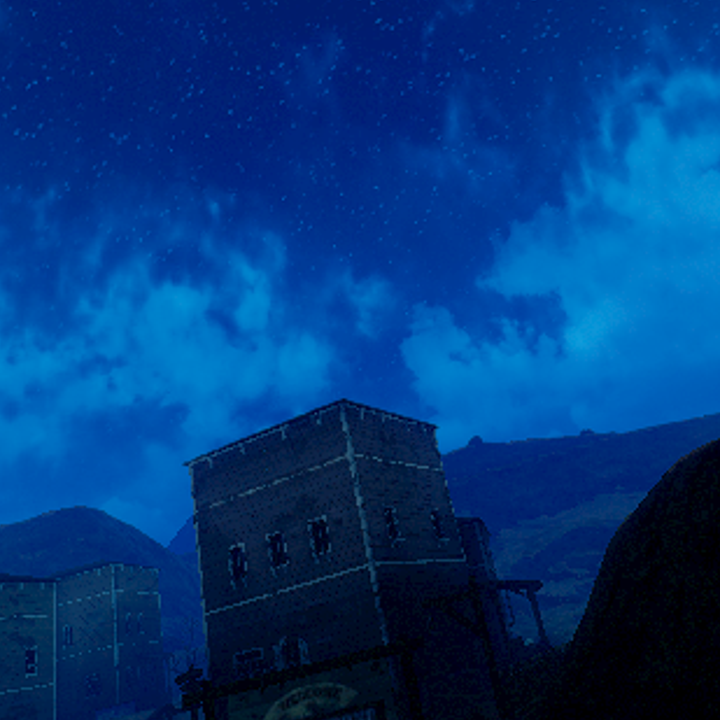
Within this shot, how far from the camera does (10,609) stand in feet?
162

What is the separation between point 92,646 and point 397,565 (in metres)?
43.6

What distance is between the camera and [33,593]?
51.2 m

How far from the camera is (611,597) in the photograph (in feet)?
42.8

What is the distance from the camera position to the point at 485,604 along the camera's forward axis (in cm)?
3811

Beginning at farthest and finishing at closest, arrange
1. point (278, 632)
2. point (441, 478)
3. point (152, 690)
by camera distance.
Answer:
point (152, 690)
point (441, 478)
point (278, 632)

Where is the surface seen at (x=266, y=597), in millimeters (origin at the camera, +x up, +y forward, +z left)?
(-8875, 30151, 3455)

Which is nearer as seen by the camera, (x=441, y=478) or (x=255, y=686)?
(x=255, y=686)

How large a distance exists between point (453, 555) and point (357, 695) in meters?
23.0

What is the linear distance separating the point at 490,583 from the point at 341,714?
2135 cm

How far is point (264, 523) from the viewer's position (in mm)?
30923

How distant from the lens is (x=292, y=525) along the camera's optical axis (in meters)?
30.2

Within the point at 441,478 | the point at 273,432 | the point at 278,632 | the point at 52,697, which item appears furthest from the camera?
the point at 52,697

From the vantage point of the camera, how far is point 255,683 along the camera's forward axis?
455 inches

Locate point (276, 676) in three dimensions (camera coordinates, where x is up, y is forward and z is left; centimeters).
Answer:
(-450, 1157, 117)

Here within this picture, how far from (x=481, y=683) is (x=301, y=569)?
7.55 meters

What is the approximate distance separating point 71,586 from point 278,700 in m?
60.2

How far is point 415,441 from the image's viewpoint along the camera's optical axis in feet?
113

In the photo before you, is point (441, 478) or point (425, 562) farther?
point (441, 478)

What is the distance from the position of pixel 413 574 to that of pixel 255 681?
19.4 meters

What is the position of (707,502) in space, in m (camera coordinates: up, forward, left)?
(-1.99, 10.77, -4.99)

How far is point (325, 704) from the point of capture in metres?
11.4

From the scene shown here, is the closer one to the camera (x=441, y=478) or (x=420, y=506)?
(x=420, y=506)
